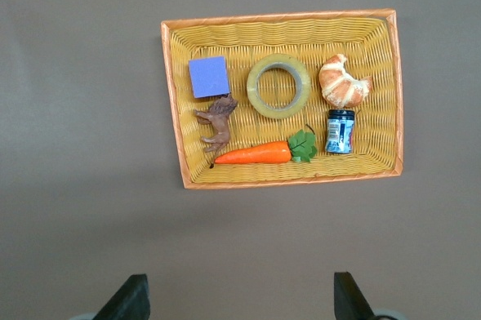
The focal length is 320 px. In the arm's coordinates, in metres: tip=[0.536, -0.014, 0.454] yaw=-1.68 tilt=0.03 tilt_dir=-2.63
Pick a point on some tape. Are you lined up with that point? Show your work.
Tape: at (282, 61)
Where the gripper would land: (250, 161)
Offset right in the picture ≈ 0.057 m
Offset up in the picture ≈ 0.177 m
Picture right, in the arm's axes = (cos(yaw), sin(yaw)) = (cos(-1.68), sin(-1.68)) = (-0.109, -0.994)
Picture up, in the arm's axes = (-sin(yaw), cos(yaw)) = (0.994, -0.109)
Move = offset right × picture right + offset up × picture up = 0.057 × (-0.109, -0.994) + 0.177 × (0.994, -0.109) = (0.170, -0.076) m
New position = tip + move = (0.536, -0.014) + (0.170, -0.076) = (0.706, -0.090) m
Length of the move = √(0.170² + (-0.076)²) = 0.186 m
Lined up (within 0.02 m)? 0.186 ≥ 0.02, so no
